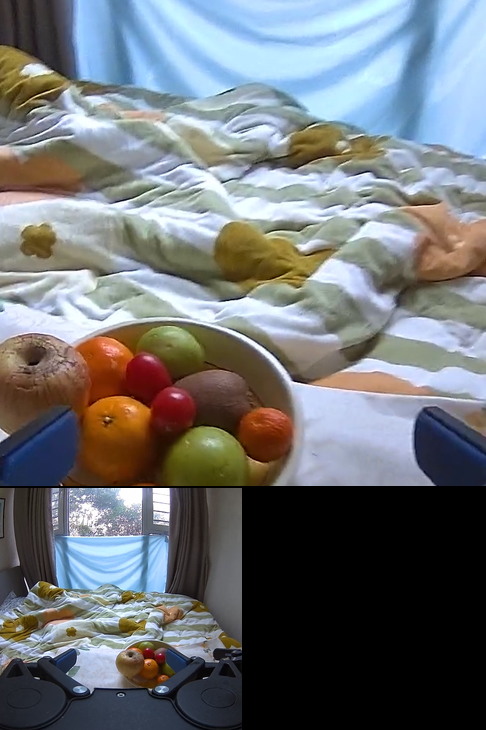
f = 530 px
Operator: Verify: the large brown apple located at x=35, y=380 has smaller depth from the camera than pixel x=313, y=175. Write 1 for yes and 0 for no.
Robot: 1
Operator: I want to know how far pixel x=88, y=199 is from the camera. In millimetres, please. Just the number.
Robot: 950
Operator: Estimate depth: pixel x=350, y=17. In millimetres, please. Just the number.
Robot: 1343
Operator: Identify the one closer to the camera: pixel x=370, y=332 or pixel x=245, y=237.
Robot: pixel x=370, y=332
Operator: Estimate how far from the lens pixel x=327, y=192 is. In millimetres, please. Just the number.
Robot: 1008
